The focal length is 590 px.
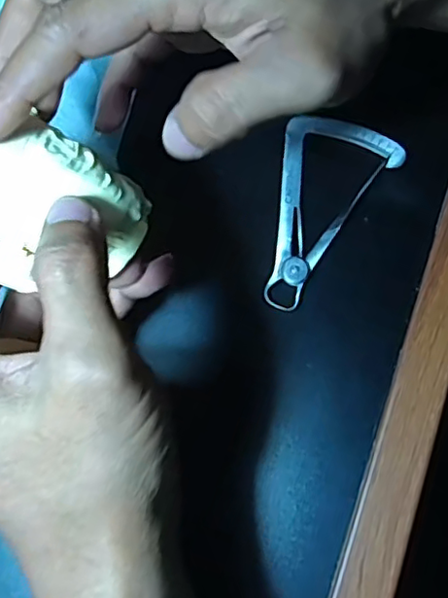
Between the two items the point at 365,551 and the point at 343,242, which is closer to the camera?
the point at 365,551

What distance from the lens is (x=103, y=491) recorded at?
7.52 inches

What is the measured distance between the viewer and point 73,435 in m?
0.185

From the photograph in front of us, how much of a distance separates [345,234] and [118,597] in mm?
168

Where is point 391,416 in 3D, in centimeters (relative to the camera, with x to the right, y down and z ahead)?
(7.4, 5.0, 26.3)

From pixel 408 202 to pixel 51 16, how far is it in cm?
18.1

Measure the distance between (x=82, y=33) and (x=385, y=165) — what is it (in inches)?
6.41

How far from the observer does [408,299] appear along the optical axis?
27.7 cm

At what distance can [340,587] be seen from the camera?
25.5cm

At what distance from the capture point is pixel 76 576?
0.640 ft

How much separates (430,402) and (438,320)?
36 mm

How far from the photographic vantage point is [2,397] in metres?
0.196

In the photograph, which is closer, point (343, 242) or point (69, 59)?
point (69, 59)

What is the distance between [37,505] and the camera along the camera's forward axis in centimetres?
19.2

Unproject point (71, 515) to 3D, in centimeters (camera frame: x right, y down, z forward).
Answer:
(-4.2, 6.0, 19.2)

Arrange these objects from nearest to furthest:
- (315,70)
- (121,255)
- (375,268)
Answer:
(315,70) < (121,255) < (375,268)

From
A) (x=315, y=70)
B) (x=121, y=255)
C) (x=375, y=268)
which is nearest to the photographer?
(x=315, y=70)

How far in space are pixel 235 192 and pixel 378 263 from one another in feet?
0.257

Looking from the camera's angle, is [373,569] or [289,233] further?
[289,233]

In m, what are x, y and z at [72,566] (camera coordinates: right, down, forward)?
(-0.042, 0.075, 0.196)

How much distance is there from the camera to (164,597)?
20.3 centimetres

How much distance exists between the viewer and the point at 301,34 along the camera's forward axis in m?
0.178

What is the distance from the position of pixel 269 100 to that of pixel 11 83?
0.081 metres
